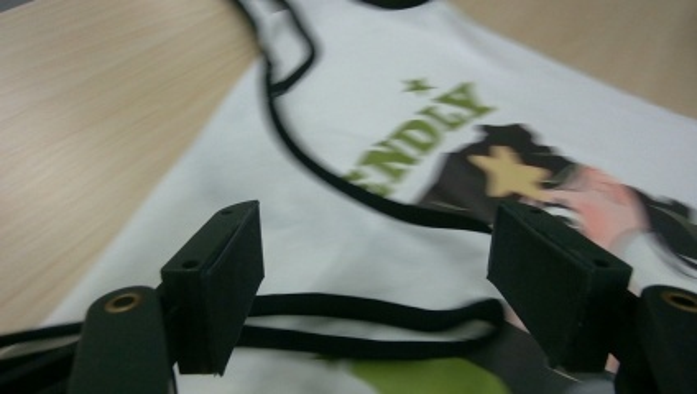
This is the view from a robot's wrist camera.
The camera sees the point at (114, 66) at a depth of 0.231m.
Out of the point at (313, 94) and the point at (377, 376), closest to the camera is the point at (377, 376).
The point at (40, 256) is at a depth of 0.154m.
Depth-wise, of the point at (158, 171) and the point at (309, 102), the nearer is the point at (158, 171).
The estimated distance from the point at (313, 94) to the point at (309, 102) is 0.008m.
